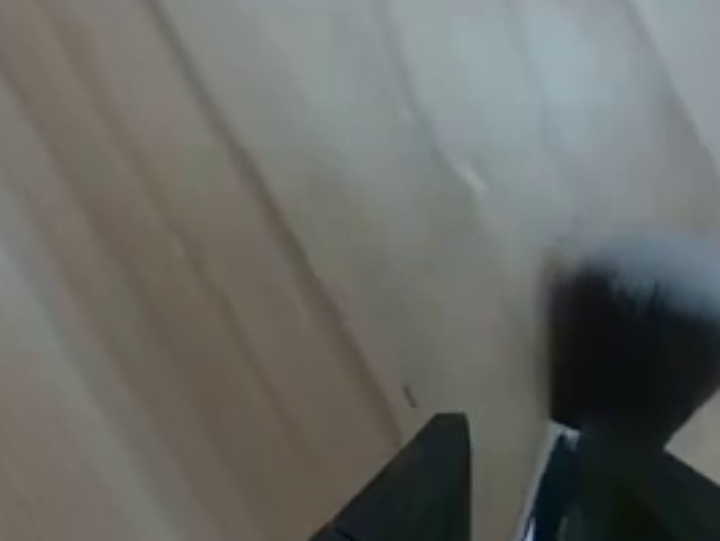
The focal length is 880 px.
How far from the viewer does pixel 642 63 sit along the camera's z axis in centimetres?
11.3

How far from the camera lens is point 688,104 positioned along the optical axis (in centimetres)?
11.3

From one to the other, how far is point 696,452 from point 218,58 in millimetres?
82

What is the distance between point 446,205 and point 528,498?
41mm

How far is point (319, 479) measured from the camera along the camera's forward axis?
118mm

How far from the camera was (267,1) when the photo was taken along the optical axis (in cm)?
11.4

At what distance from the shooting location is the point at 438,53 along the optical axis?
11.4 cm

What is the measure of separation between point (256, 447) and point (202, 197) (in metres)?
0.033

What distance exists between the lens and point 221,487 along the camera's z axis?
0.118 meters

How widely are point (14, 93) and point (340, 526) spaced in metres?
0.074

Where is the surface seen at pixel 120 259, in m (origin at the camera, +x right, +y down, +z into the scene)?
(-0.031, -0.001, 0.117)

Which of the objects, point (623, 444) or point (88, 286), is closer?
point (623, 444)

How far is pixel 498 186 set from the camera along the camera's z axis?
0.114 meters

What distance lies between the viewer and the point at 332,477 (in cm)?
11.8

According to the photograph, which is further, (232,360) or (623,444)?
(232,360)

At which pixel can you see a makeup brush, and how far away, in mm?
(612, 384), 115 mm

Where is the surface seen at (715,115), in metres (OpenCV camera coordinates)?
(0.047, -0.020, 0.113)
